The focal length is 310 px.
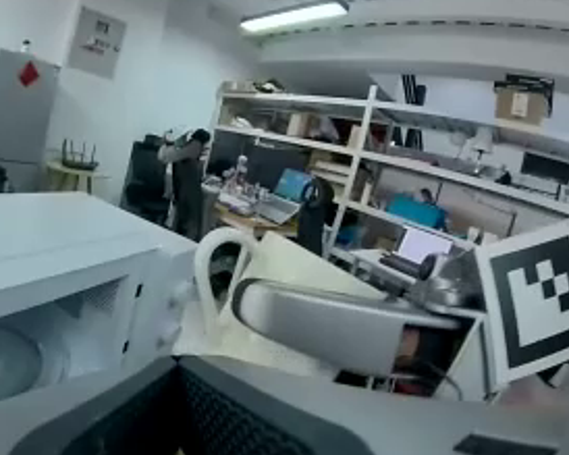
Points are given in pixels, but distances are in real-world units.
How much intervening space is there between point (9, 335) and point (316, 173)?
2847 mm

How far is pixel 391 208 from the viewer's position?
254.4cm

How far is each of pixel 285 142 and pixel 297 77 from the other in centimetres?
173.9

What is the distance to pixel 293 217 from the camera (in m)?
2.339

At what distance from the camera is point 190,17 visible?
9.887 feet

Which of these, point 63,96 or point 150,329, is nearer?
point 150,329

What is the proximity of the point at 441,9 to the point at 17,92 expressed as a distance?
3483 mm

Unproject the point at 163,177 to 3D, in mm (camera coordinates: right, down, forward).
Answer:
(-1245, -517, 3055)

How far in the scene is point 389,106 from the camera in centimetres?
254.7

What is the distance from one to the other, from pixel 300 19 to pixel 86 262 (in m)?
2.912

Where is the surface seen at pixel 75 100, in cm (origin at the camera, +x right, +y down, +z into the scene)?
(-181.3, -114.4, 222.7)

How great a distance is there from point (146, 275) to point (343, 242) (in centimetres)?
279.1

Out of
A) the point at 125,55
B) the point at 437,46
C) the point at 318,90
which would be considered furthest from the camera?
the point at 318,90

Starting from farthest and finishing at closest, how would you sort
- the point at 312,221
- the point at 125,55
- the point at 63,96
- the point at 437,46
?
1. the point at 437,46
2. the point at 125,55
3. the point at 63,96
4. the point at 312,221

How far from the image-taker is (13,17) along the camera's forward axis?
1.646m

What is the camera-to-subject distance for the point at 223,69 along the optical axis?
11.976ft

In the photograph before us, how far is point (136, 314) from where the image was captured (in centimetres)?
41.8

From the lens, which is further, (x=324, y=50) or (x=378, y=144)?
(x=324, y=50)

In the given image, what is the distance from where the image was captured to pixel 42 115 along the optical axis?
1.801 meters

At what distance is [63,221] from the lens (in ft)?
1.211

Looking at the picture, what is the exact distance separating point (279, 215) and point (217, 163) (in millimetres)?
1619

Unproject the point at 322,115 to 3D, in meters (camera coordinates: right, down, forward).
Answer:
(0.496, -1.320, 3.710)

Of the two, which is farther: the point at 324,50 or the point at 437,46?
the point at 324,50
